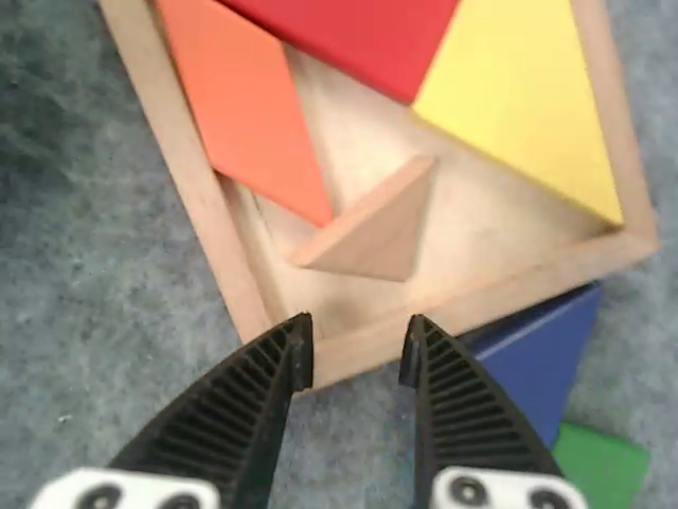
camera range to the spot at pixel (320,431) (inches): 5.5
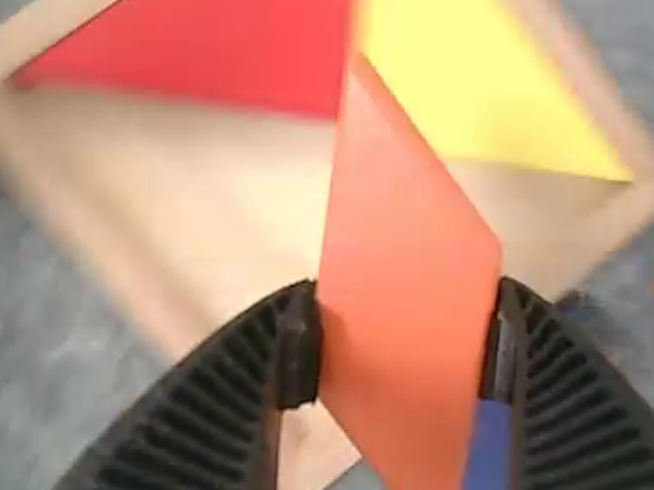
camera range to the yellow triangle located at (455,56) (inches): 7.2
